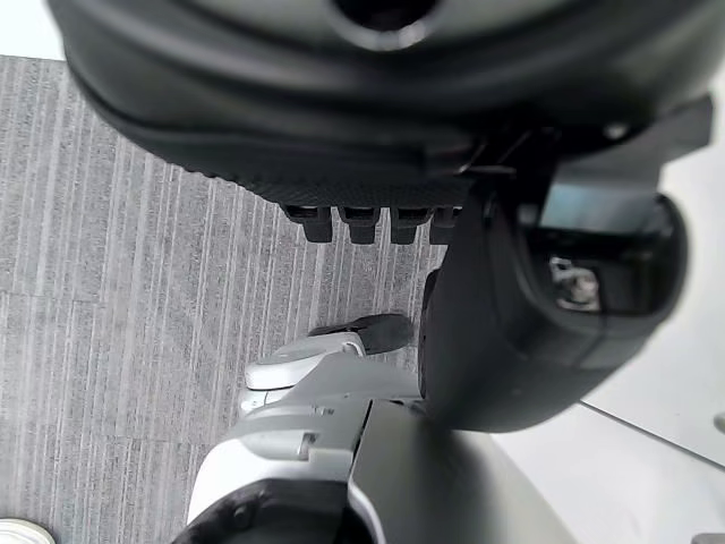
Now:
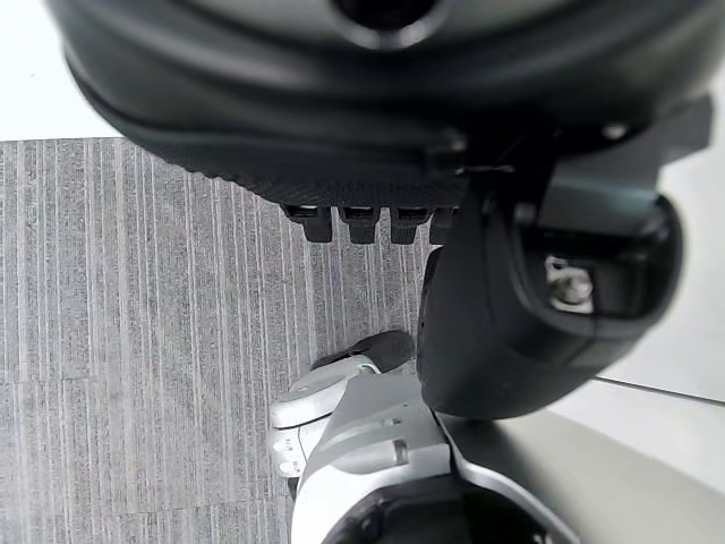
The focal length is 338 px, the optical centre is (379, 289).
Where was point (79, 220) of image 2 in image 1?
[111, 150]
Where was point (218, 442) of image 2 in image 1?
[208, 387]
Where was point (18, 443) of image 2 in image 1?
[25, 352]
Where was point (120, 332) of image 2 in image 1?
[133, 266]
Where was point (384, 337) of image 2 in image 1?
[385, 318]
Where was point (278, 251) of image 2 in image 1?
hidden
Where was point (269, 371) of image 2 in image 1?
[267, 329]
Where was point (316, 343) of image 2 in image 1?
[317, 312]
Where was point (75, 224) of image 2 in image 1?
[106, 153]
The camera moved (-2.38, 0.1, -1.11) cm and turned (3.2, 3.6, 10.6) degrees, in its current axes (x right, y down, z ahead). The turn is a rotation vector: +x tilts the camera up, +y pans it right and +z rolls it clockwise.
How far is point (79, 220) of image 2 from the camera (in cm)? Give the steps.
Same point in image 1: (111, 150)
Lens distortion: small
Corrected for the turn = (111, 150) rotated by (-3.2, -3.6, -10.6) degrees = (59, 220)
Disparity in x = 59 - 79 = -20 px
Pixels from centre = 59 - 379 = -320 px
Depth = (focal length * move right - pixels from centre * move ahead) / disparity = (338 * (-2.38) - (-320) * (-1.11)) / (-20) = (-804.44 - 355.2) / (-20) = -1159.64 / (-20) = 58.0 cm
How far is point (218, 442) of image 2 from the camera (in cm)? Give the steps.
Same point in image 1: (208, 387)
Lens distortion: small
Corrected for the turn = (208, 387) rotated by (-3.2, -3.6, -10.6) degrees = (201, 445)
Disparity in x = 201 - 218 = -17 px
Pixels from centre = 201 - 379 = -178 px
Depth = (focal length * move right - pixels from centre * move ahead) / disparity = (338 * (-2.38) - (-178) * (-1.11)) / (-17) = (-804.44 - 197.58) / (-17) = -1002.02 / (-17) = 58.9 cm
